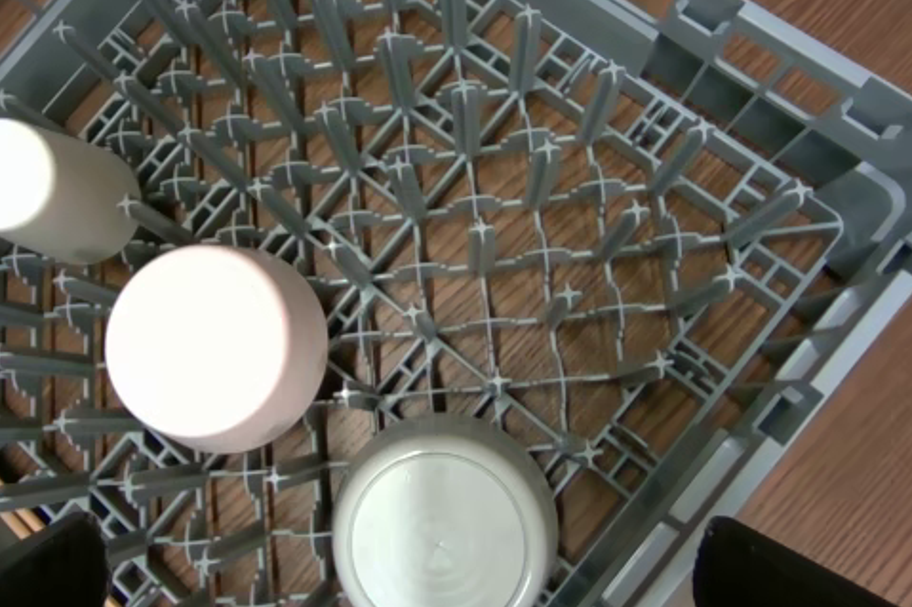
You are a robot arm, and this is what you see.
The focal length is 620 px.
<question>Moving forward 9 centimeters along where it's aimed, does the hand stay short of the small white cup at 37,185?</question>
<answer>Yep</answer>
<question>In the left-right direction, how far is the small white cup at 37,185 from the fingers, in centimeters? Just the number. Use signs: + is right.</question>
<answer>-18.2</answer>
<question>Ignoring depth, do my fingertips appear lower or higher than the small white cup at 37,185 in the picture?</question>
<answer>Lower</answer>
